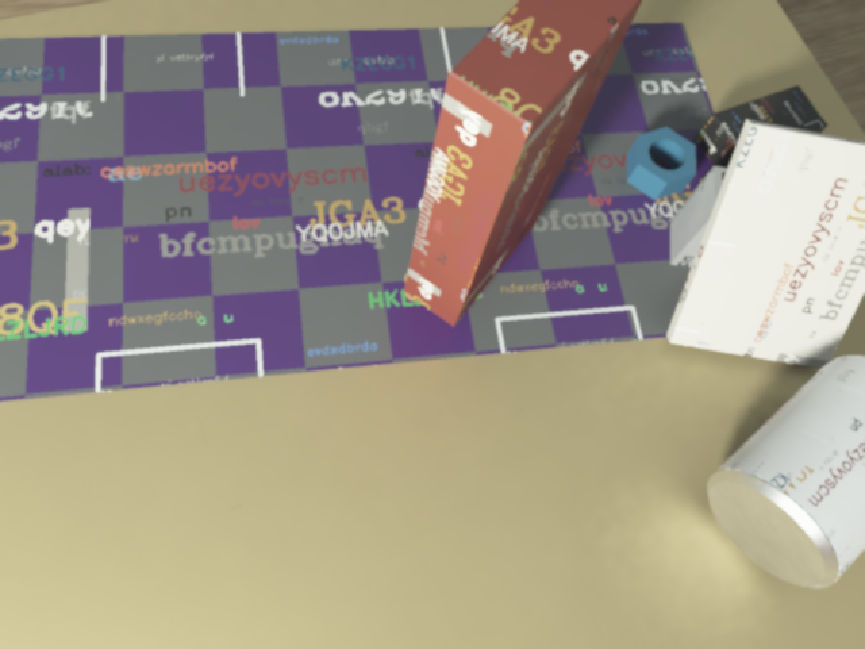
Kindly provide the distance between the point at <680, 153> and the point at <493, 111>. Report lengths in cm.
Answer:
26.1 centimetres
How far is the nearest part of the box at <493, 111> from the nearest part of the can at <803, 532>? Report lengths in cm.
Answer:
16.0 centimetres
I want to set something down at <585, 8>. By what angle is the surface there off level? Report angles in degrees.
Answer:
0 degrees
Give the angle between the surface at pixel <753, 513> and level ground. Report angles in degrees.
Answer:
90 degrees
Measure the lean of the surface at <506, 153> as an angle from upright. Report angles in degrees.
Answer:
0 degrees
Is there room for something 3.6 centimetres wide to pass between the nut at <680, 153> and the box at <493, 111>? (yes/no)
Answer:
Yes
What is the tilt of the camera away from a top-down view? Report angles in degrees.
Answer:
24 degrees
